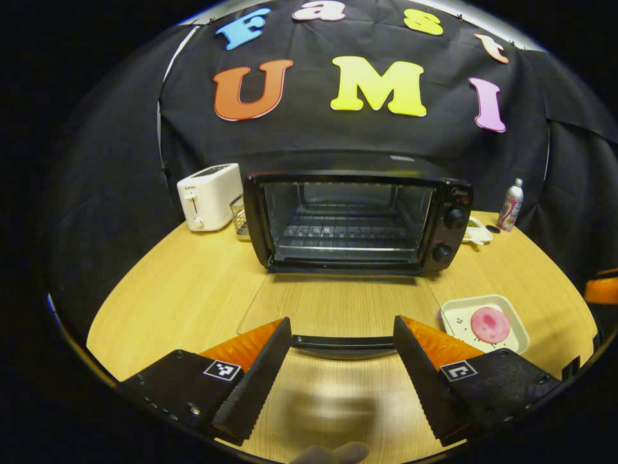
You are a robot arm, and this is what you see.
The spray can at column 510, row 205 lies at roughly 34.8 centimeters from the camera.
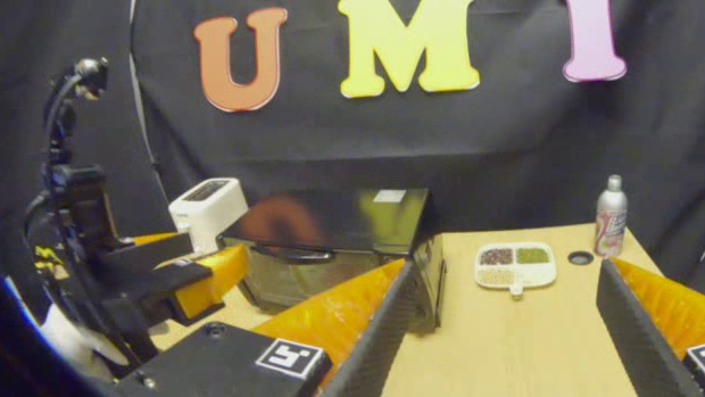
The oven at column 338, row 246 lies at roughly 52.2 centimeters from the camera.
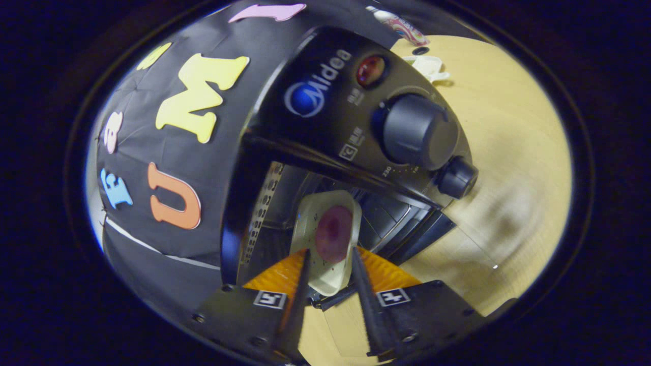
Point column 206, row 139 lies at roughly 38.6 centimeters from the camera.
